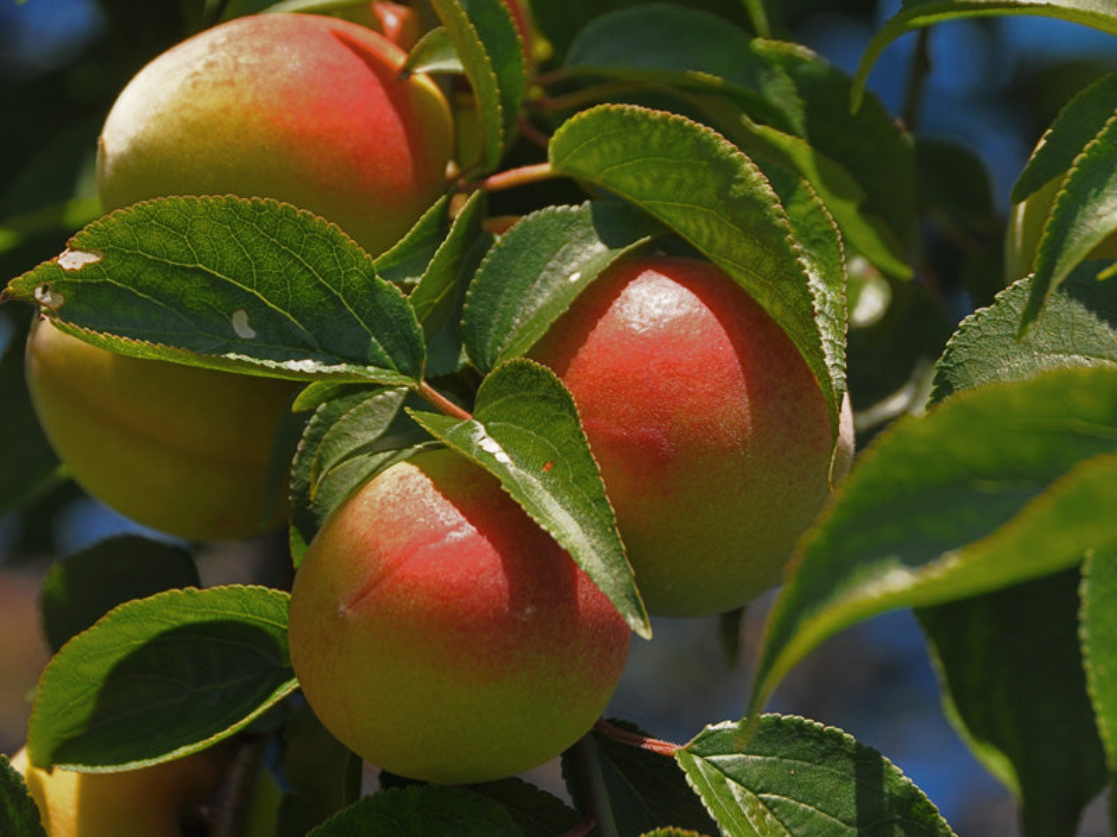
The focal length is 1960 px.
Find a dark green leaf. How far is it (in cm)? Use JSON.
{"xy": [707, 214], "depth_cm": 26.3}
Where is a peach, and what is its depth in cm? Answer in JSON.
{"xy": [697, 430], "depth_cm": 25.7}
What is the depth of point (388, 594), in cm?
24.2
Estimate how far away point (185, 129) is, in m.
0.276
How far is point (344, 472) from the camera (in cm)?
26.7
